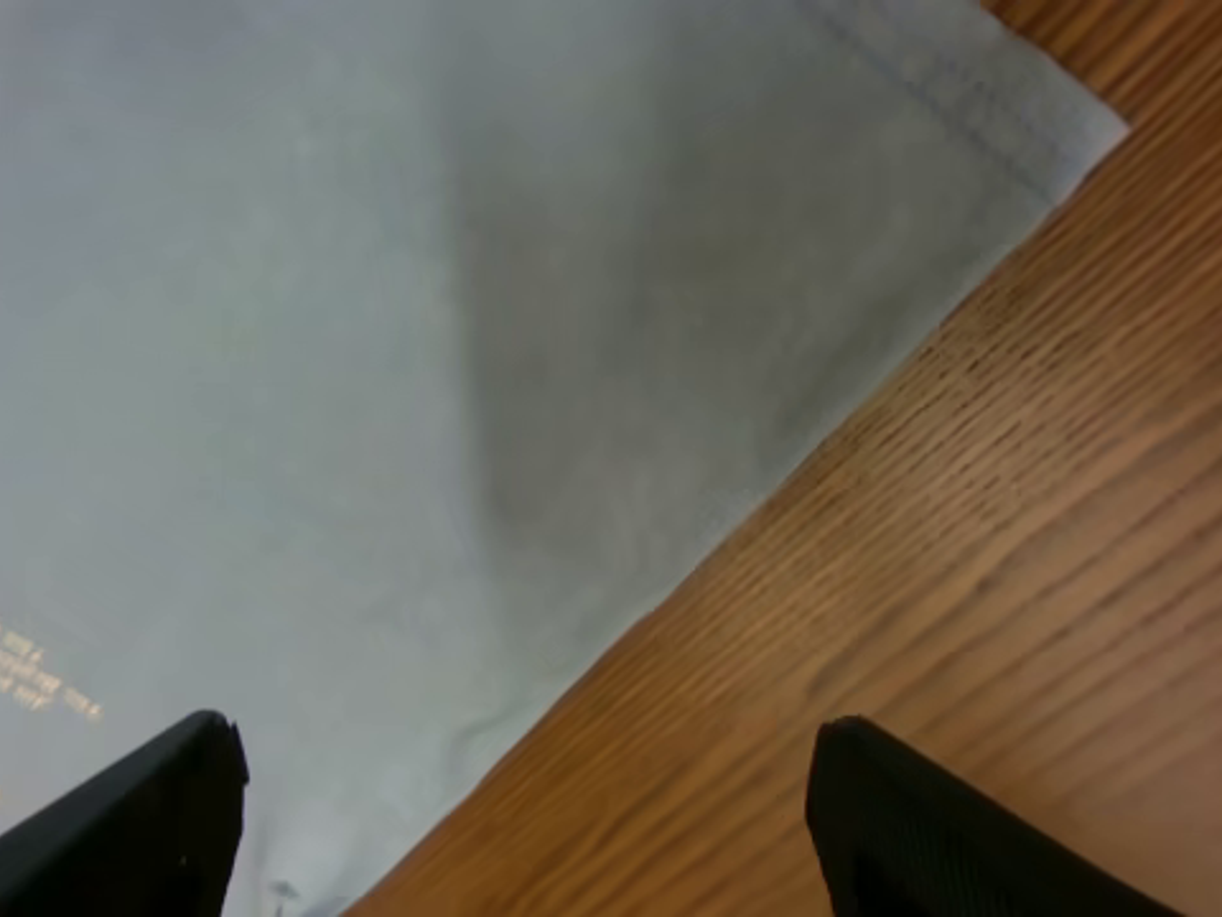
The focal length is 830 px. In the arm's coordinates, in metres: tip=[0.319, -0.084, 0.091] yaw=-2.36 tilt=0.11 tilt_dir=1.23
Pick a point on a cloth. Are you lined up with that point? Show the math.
Cloth: pixel (296, 327)
Going straight down, the gripper lands at: (571, 412)
Offset right in the image ≈ -0.061 m
Offset up in the image ≈ 0.017 m
Image right, in the arm's axes = (cos(yaw), sin(yaw)) = (cos(-2.36), sin(-2.36)) = (-0.710, -0.704)
Image up, in the arm's axes = (-sin(yaw), cos(yaw)) = (0.704, -0.710)
Move = offset right · image right + offset up · image up = -0.061 · (-0.710, -0.704) + 0.017 · (0.704, -0.710) = (0.055, 0.031) m
New position = tip + move = (0.319, -0.084) + (0.055, 0.031) = (0.374, -0.053) m
Distance to move = √(0.055² + 0.031²) = 0.063 m
Lined up (within 0.02 m)? 0.063 ≥ 0.02, so no
